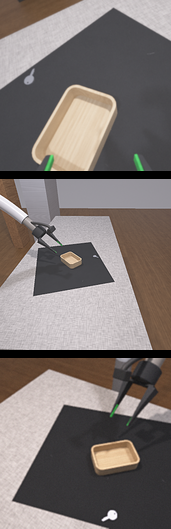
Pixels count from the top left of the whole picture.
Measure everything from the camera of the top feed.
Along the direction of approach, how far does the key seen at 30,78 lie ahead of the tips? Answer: ~20.9cm
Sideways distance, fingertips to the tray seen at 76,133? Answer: 2.8cm to the left
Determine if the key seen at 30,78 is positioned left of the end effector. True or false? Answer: true
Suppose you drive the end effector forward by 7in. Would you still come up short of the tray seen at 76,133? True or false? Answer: false
